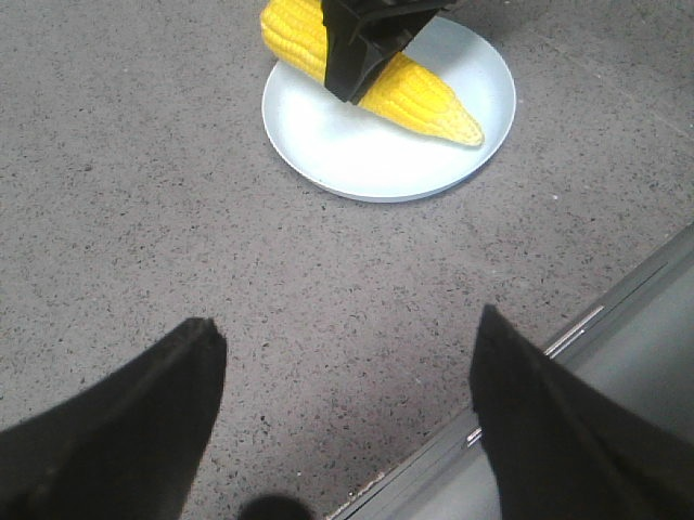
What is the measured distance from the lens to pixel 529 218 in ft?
1.147

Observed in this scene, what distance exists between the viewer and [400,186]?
0.364 metres

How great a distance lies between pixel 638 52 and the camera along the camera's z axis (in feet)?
1.368

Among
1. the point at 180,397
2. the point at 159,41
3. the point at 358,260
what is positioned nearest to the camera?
the point at 180,397

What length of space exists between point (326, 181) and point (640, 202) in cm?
20.6

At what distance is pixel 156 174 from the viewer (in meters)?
0.392

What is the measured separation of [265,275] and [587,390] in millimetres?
273

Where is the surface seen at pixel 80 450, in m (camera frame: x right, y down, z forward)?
(-0.034, 0.027, 0.068)

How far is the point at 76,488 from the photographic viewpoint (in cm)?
6.7

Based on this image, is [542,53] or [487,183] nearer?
[487,183]

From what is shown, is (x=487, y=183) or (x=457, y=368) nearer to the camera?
(x=457, y=368)

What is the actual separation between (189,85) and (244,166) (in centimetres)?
10.3

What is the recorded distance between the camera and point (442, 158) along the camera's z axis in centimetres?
37.4

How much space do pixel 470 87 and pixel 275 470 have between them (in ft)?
0.979

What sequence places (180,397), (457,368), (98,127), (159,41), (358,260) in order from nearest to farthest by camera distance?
(180,397)
(457,368)
(358,260)
(98,127)
(159,41)

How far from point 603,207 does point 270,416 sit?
0.811 ft

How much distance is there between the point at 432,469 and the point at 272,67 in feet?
1.067

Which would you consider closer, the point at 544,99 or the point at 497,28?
the point at 544,99

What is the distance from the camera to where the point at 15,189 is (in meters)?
0.395

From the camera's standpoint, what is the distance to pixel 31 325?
337mm

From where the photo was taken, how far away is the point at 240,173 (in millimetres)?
386

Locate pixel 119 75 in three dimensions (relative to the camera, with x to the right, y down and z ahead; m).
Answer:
(-0.192, -0.135, 0.451)

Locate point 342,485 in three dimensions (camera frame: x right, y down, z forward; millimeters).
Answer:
(-3, 130, 277)
